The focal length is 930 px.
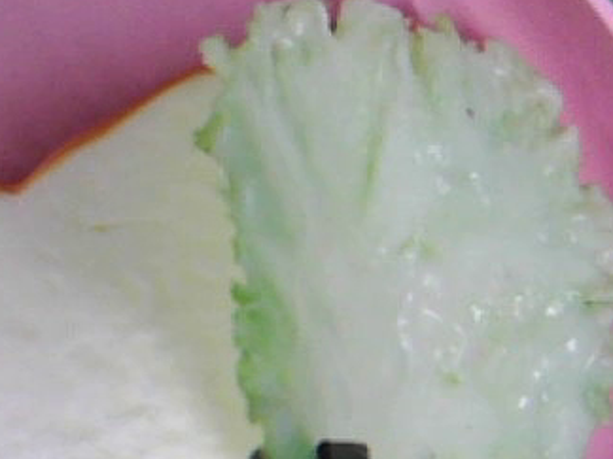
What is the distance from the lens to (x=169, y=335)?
15.9 centimetres

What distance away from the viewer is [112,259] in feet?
0.51

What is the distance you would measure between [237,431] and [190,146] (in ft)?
0.17

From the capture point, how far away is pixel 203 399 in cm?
16.2

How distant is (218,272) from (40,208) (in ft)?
0.10

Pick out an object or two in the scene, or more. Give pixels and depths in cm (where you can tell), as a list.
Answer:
- green lettuce leaf (432, 288)
- white bread slice (40, 403): 15.4 cm

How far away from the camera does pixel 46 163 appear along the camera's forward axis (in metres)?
0.15

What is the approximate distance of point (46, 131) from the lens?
6.78 inches

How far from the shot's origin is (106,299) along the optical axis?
0.16 meters

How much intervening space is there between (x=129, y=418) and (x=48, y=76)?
0.209 ft

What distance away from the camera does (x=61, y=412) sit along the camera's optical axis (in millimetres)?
155

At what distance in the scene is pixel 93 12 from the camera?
0.566ft

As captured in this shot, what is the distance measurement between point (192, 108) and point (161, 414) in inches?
2.07

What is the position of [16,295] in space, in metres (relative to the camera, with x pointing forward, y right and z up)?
(0.152, -0.047, -0.011)

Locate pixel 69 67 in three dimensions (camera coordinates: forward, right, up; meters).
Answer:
(0.172, -0.043, 0.030)
